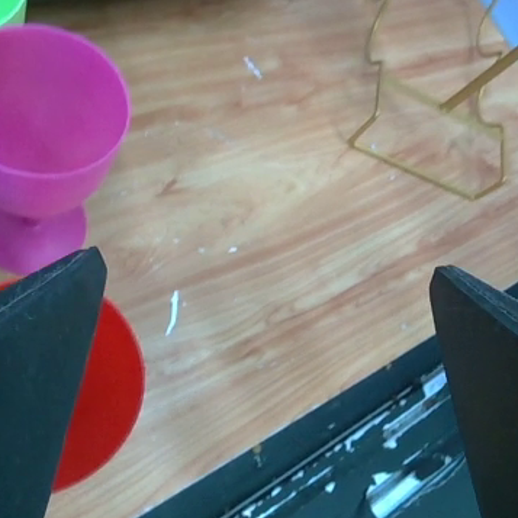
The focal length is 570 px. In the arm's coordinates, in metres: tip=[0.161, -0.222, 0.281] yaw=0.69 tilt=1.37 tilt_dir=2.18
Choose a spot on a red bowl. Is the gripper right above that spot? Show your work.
Red bowl: pixel (109, 401)
Where the gripper would land: (113, 405)
Offset right in the image ≈ -0.021 m
Offset up in the image ≈ -0.019 m
Image right, in the arm's axes = (cos(yaw), sin(yaw)) = (cos(0.69), sin(0.69)) = (0.771, 0.637)
Image up, in the arm's axes = (-sin(yaw), cos(yaw)) = (-0.637, 0.771)
Move = offset right * image right + offset up * image up = -0.021 * (0.771, 0.637) + (-0.019) * (-0.637, 0.771) = (-0.004, -0.028) m
Goal = tip + move = (0.161, -0.222) + (-0.004, -0.028) = (0.157, -0.250) m
Length of the move = sqrt((-0.004)^2 + (-0.028)^2) = 0.028 m
Lined up (within 0.02 m)? 0.028 >= 0.02, so no
